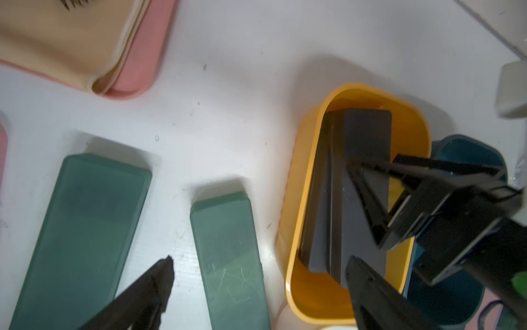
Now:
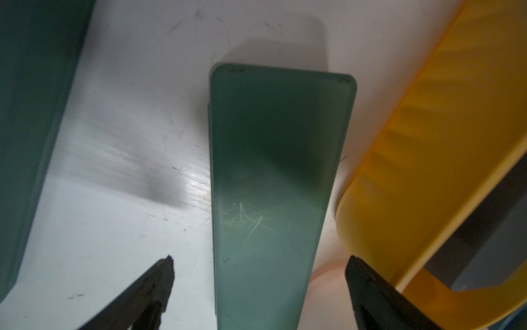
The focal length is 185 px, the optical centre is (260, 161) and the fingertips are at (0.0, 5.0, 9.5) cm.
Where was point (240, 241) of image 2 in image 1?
[217, 287]
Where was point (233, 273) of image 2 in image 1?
[218, 306]
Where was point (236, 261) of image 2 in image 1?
[217, 298]
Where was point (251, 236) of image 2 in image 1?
[222, 281]
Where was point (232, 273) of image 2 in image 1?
[217, 306]
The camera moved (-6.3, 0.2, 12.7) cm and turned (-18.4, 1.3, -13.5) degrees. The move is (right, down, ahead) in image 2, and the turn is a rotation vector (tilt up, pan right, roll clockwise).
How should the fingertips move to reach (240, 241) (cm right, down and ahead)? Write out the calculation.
Match in image 1: (217, 287)
Lens distortion: small
With the camera's turn undone = (217, 287) rotated by (18.4, -1.3, 13.5) degrees = (200, 203)
Shift in x = 200 − 240 = -40 px
Pixels from centre = 200 − 260 = -60 px
Depth = (focal length × move right − pixels from centre × move ahead) / shift = (185 × (-6.3) − (-60) × 12.7) / (-40) = (-1165.5 − (-762)) / (-40) = -403.5 / (-40) = 10.1 cm
Right of the camera ≈ -1.1 cm
Down from the camera ≈ 4.1 cm
From the fingertips = (right, down, depth) − fingertips = (-1.1, 4.1, 10.1) − (0.0, 5.0, 9.5) = (-1.1, -0.9, 0.6) cm
Would the fingertips close on that exact spot? maybe
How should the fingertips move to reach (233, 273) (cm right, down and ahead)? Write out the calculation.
Match in image 1: (218, 306)
Lens distortion: small, but non-square pixels can throw off triangulation
Depth ≈ 12.1 cm
Right of the camera ≈ -1.7 cm
Down from the camera ≈ 6.9 cm
From the fingertips = (right, down, depth) − fingertips = (-1.7, 6.9, 12.1) − (0.0, 5.0, 9.5) = (-1.7, 1.9, 2.6) cm
Would the fingertips close on that exact spot? no
